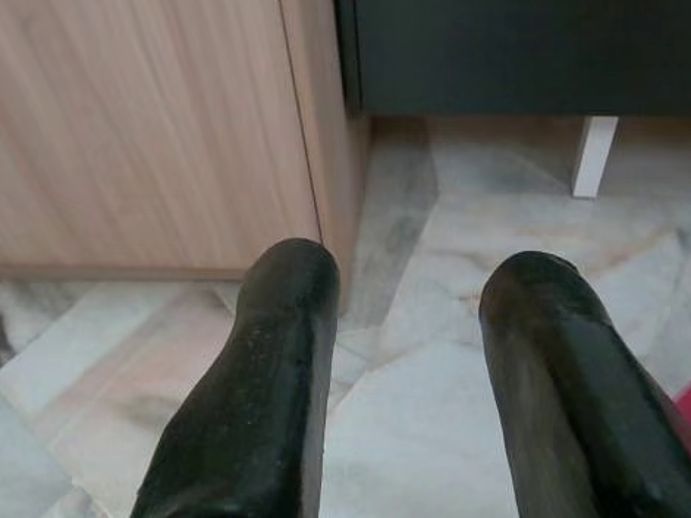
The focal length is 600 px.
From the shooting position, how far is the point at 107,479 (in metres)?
0.729

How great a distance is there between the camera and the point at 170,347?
0.856 m

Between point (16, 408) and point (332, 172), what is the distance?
0.527m

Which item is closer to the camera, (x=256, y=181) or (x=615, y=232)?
(x=256, y=181)

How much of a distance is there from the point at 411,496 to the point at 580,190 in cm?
58.9

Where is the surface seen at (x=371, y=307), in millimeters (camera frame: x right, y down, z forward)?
(40, 72, 876)

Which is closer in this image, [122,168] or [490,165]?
[122,168]

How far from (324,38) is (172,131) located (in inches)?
7.78

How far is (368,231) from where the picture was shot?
0.985 m

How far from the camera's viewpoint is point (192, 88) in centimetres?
61.8

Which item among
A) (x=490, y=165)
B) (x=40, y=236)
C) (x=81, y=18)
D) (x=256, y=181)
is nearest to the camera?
(x=81, y=18)

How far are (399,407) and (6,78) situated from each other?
585mm

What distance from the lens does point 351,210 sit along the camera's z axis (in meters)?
0.889

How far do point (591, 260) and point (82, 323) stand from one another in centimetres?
77.6

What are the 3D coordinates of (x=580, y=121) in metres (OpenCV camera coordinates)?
(0.462, -0.271, 1.148)

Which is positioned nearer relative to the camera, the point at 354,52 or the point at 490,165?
the point at 354,52

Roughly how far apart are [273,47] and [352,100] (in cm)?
23.9

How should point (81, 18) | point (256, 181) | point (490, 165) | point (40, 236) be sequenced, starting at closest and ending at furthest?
point (81, 18), point (256, 181), point (40, 236), point (490, 165)

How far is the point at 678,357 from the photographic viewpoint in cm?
77.4

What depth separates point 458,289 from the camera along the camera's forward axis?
0.884 meters

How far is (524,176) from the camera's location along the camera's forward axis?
1049 millimetres

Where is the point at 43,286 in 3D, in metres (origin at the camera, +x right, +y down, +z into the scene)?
(-0.478, 0.045, 0.958)

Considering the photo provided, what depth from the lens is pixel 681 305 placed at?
83.0 cm
